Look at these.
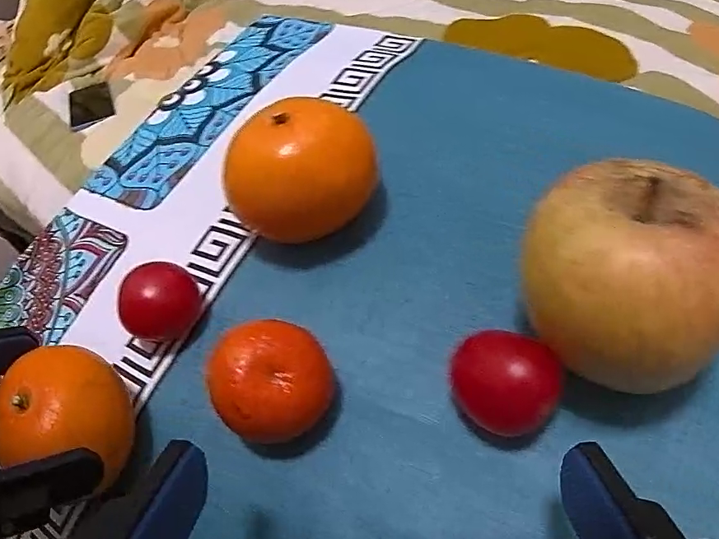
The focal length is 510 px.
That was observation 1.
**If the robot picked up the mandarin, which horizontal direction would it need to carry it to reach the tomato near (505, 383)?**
Right

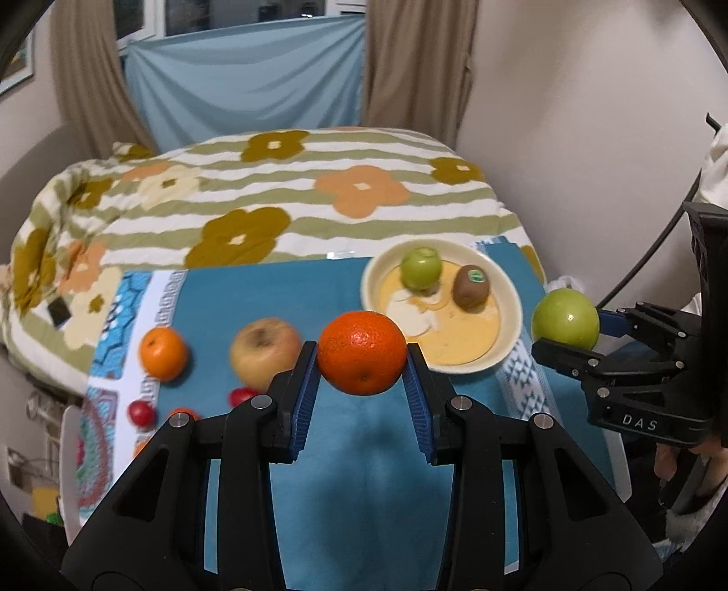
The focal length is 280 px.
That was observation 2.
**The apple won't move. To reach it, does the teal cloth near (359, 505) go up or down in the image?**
Up

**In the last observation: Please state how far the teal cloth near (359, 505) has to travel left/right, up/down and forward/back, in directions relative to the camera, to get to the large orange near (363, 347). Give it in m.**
Right by 0.002 m; up by 0.181 m; back by 0.090 m

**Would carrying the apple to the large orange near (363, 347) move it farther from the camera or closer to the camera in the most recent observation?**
Closer

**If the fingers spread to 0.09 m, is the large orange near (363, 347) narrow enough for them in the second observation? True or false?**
True

